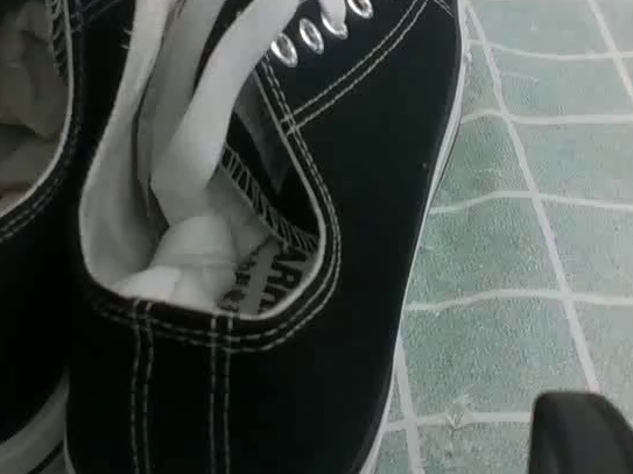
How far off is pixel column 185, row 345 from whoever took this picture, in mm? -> 162 millimeters, roughly.
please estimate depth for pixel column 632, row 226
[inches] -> Pixel column 632, row 226 sits about 12.7 inches away.
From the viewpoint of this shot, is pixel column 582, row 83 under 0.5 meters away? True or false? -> True.
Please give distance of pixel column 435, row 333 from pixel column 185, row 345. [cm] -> Close to 13.8 centimeters.
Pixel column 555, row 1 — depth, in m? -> I'd estimate 0.407 meters.
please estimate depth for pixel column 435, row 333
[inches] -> I'd say 11.4 inches.
